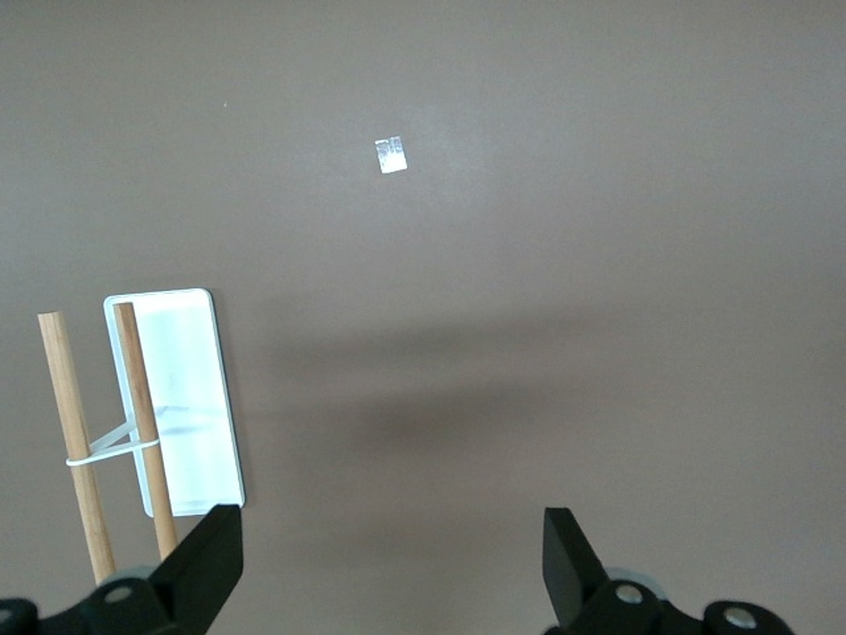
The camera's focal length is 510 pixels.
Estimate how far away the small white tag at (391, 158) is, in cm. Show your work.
Actual size ≈ 3.0 cm
Edges: (387, 139), (395, 171)
Size in the image = sqrt((395 - 387)^2 + (171 - 139)^2) = 33 px
Distance from the camera = focal length * actual size / size in the image = 510 * 3.0 / 33 = 46.4 cm
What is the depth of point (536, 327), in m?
0.511
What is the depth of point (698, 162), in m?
0.482
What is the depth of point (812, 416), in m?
0.525
